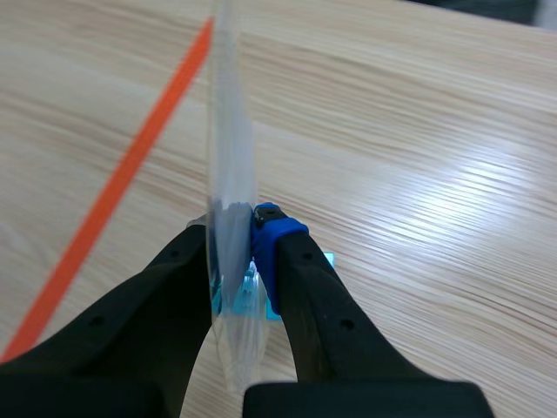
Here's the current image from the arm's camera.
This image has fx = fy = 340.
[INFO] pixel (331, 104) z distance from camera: 27.4 centimeters
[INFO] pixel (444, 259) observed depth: 22.6 centimeters
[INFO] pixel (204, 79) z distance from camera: 30.0 centimeters
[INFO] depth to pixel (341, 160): 25.8 centimeters
